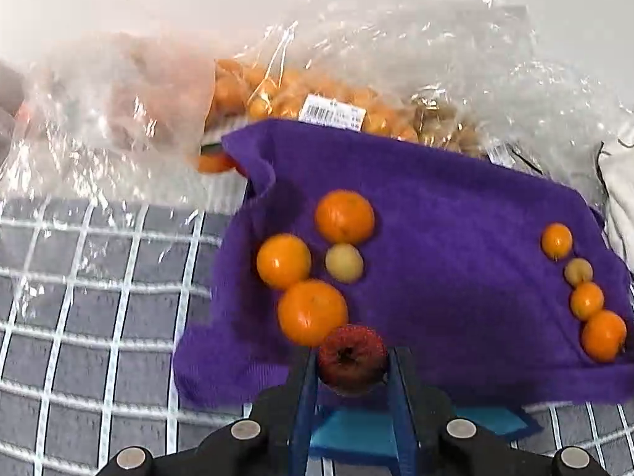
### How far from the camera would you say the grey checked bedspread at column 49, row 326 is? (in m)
around 0.18 metres

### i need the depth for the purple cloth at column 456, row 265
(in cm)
around 29 centimetres

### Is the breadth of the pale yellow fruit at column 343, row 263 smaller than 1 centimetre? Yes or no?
no

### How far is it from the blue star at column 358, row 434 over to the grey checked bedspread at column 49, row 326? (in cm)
around 20 centimetres

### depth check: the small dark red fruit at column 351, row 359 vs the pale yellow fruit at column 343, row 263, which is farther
the pale yellow fruit

